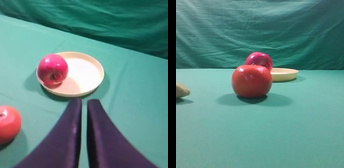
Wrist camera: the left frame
<question>Is the shiny dark-red round apple at pixel (53, 69) or the orange-red round fruit at pixel (1, 124) the nearer one?</question>
<answer>the orange-red round fruit</answer>
<question>open gripper how much for the shiny dark-red round apple at pixel (53, 69)?</question>
<answer>60mm</answer>
